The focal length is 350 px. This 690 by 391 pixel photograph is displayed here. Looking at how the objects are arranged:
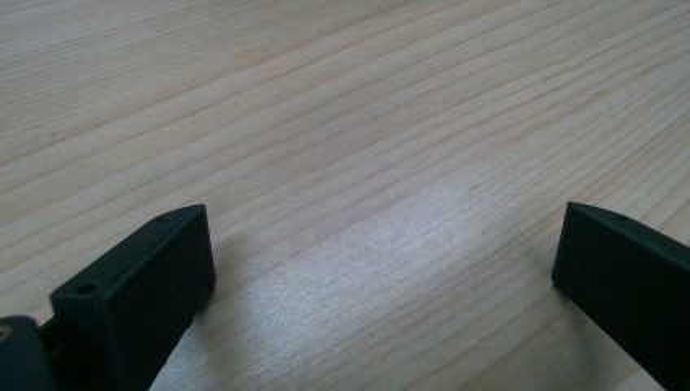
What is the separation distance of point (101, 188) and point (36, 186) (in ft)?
0.061

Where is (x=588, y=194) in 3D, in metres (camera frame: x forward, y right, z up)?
(0.097, 0.068, 0.000)

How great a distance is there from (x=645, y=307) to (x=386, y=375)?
5.0 centimetres

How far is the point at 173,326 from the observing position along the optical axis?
64 mm

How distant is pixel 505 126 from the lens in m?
0.108

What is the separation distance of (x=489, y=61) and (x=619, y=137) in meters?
0.047

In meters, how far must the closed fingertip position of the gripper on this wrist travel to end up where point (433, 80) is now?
0.050

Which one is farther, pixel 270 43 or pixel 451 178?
pixel 270 43

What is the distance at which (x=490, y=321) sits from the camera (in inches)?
3.22

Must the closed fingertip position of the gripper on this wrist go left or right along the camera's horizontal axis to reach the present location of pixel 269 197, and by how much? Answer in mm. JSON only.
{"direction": "left", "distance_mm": 30}

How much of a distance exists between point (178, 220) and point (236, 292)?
1.02 inches

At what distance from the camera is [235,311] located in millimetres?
83

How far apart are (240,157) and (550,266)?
0.088 metres

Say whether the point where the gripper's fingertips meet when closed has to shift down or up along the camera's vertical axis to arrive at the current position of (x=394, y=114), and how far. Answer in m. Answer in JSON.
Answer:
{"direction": "up", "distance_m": 0.033}

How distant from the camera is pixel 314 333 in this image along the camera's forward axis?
0.267ft

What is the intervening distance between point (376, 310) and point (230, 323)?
3.4cm

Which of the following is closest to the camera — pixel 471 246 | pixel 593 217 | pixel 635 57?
pixel 593 217

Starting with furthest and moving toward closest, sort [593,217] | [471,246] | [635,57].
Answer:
[635,57] > [471,246] > [593,217]

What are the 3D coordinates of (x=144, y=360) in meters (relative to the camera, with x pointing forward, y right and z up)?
(0.056, -0.032, -0.027)

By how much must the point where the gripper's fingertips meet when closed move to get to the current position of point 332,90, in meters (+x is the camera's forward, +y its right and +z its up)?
(0.003, -0.014, 0.042)

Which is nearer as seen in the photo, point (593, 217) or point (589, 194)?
point (593, 217)

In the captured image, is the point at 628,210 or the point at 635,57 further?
the point at 635,57

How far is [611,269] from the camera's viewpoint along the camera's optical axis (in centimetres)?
6.7

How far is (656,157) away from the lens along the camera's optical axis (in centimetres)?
10.2

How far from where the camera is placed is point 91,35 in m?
0.131

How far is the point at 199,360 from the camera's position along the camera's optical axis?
7.6 centimetres

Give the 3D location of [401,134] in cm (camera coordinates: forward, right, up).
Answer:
(10.7, 1.7, 1.9)
